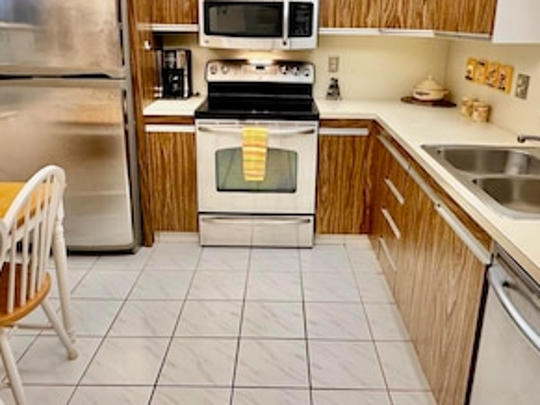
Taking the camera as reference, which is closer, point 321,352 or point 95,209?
point 321,352

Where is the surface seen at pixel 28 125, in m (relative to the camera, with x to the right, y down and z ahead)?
(-1.44, -0.47, 2.74)

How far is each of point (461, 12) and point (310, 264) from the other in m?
1.70

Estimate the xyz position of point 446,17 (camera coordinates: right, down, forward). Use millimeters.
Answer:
(1004, -1057, 2509)

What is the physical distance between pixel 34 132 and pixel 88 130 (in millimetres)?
328

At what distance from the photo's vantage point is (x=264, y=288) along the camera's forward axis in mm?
2687

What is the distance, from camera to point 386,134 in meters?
2.63

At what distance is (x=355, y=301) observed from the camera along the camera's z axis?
257 centimetres

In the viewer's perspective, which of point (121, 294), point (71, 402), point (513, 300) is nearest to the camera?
point (513, 300)

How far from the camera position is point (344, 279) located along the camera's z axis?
2.78 metres

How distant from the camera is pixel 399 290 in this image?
7.78ft

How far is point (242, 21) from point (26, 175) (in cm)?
164

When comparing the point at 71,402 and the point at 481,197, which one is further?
the point at 71,402

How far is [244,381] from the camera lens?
1999 millimetres

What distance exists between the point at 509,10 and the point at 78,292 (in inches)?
104

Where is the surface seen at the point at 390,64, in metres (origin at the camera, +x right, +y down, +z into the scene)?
(0.89, -1.03, 3.28)

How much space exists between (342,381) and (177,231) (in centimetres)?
161

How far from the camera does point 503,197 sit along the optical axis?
1.80 meters

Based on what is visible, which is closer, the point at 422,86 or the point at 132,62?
the point at 132,62

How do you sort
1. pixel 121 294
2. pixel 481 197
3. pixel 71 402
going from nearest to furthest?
pixel 481 197 → pixel 71 402 → pixel 121 294

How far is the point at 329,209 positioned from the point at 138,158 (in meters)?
1.29

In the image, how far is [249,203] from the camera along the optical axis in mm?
3021

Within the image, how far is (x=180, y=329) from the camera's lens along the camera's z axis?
234cm
